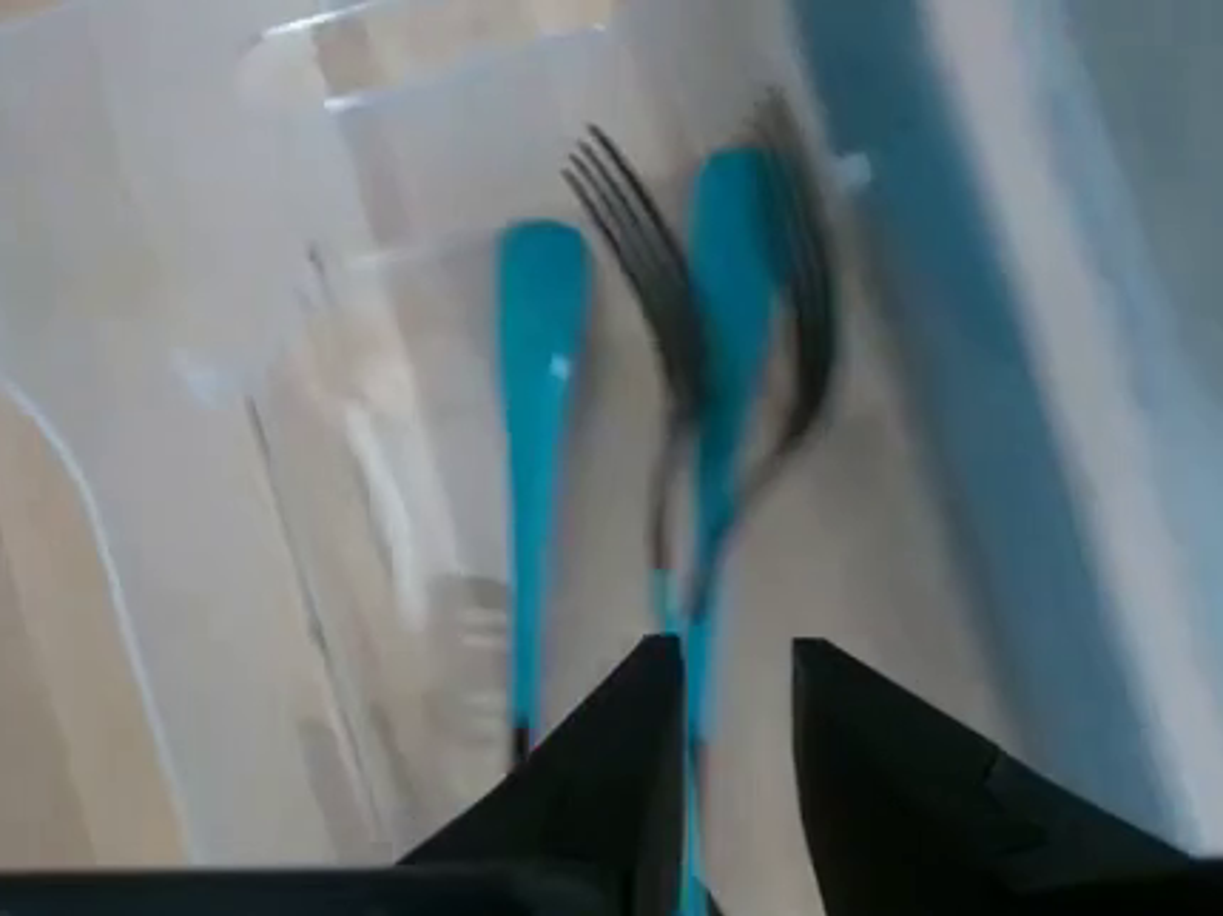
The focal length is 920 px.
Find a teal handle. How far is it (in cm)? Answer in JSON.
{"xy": [544, 265], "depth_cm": 17.7}
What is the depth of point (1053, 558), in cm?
17.5
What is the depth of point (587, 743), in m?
0.07
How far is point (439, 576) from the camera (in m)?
0.18
